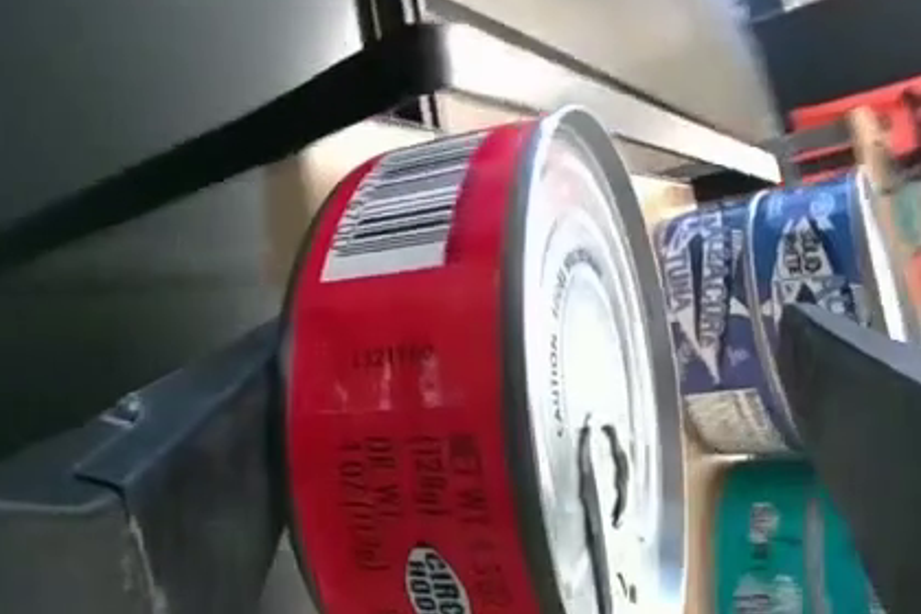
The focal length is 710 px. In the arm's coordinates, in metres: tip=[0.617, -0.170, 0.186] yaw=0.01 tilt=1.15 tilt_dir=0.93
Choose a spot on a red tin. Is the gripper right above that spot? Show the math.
Red tin: pixel (459, 404)
Where the gripper would land: (570, 348)
Offset right in the picture ≈ -0.031 m
Offset up in the picture ≈ -0.014 m
Picture right, in the arm's axes = (cos(yaw), sin(yaw)) = (cos(0.01), sin(0.01)) = (1.000, 0.010)
Picture up, in the arm's axes = (-sin(yaw), cos(yaw)) = (-0.010, 1.000)
Move = offset right · picture right + offset up · picture up = -0.031 · (1.000, 0.010) + (-0.014) · (-0.010, 1.000) = (-0.031, -0.014) m
Goal = tip + move = (0.617, -0.170) + (-0.031, -0.014) = (0.586, -0.184) m
Distance to move = √((-0.031)² + (-0.014)²) = 0.034 m
Lined up (within 0.02 m)? 0.034 ≥ 0.02, so no
